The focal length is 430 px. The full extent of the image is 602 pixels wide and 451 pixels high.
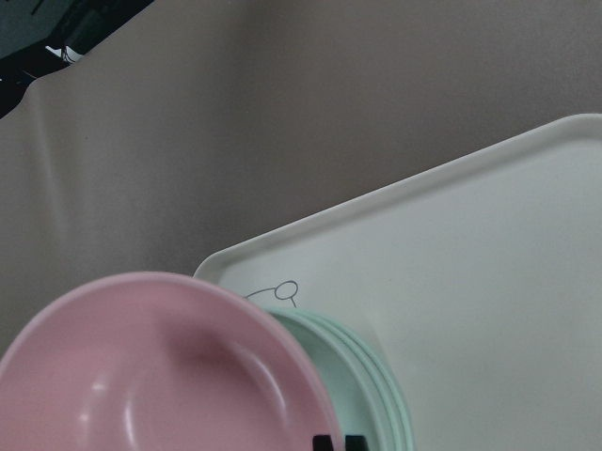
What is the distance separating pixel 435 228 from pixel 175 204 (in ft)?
0.725

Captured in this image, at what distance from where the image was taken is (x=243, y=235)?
13.28 inches

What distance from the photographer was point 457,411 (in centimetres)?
24.6

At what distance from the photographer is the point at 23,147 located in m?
0.499

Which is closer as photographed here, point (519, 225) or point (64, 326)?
point (64, 326)

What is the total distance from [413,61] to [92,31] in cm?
36.6

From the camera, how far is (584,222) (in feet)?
0.764

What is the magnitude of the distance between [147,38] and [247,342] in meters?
0.361

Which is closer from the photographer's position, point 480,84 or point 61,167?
point 480,84

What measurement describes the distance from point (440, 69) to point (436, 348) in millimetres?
178

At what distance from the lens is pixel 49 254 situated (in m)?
0.445

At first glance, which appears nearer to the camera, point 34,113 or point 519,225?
point 519,225

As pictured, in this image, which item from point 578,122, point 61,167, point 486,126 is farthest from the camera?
point 61,167

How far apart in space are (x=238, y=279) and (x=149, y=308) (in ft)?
0.468

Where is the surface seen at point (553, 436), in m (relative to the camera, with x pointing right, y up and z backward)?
(0.130, -0.110, -0.223)

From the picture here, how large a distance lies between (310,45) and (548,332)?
25.6 cm

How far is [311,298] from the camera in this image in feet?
0.982

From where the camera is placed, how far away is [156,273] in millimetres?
181

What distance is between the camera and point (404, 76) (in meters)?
0.297

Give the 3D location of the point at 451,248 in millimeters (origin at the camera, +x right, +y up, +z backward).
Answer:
(90, -15, -262)

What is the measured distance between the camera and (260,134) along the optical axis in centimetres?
34.6

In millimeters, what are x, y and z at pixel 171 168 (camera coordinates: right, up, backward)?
(-116, 49, -385)

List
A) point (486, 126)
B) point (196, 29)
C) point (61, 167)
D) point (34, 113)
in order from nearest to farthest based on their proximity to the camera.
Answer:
point (486, 126), point (196, 29), point (61, 167), point (34, 113)
